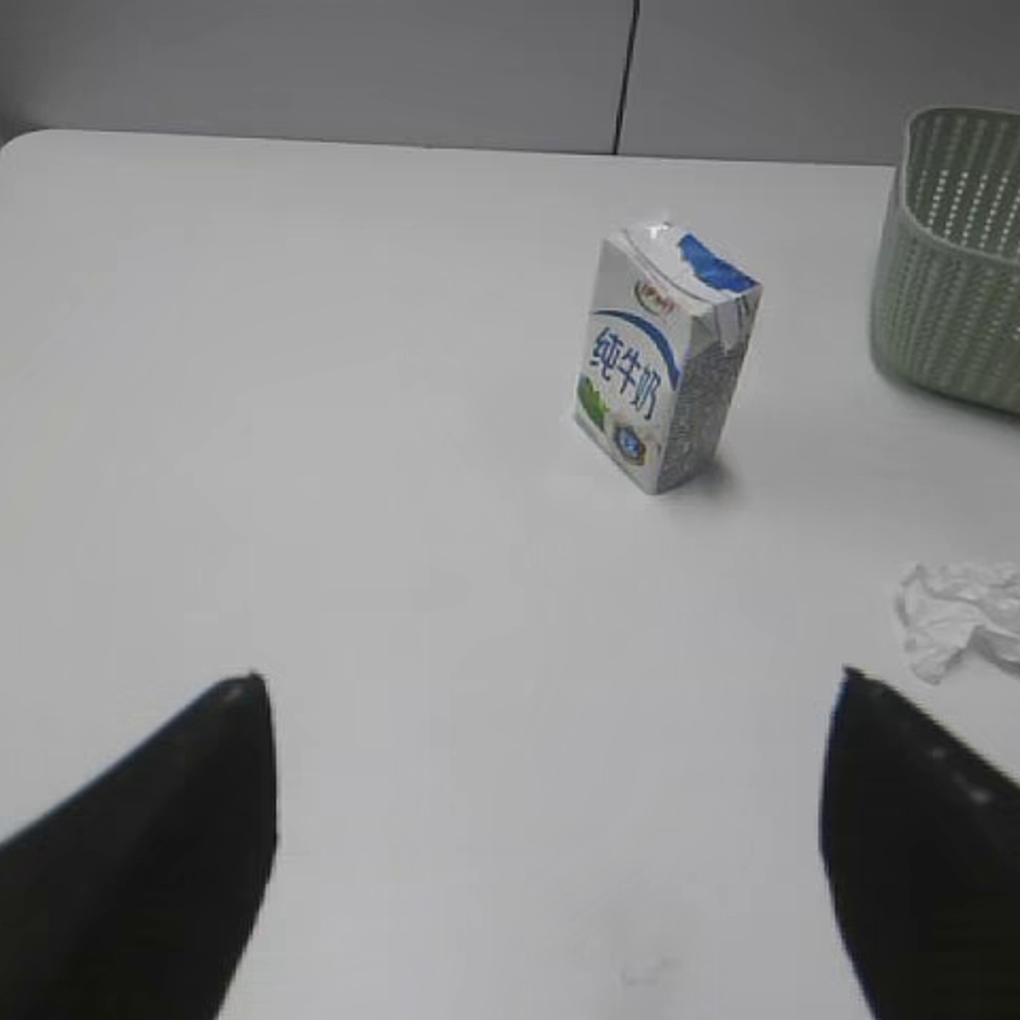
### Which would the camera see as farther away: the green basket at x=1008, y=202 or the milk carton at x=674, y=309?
The green basket.

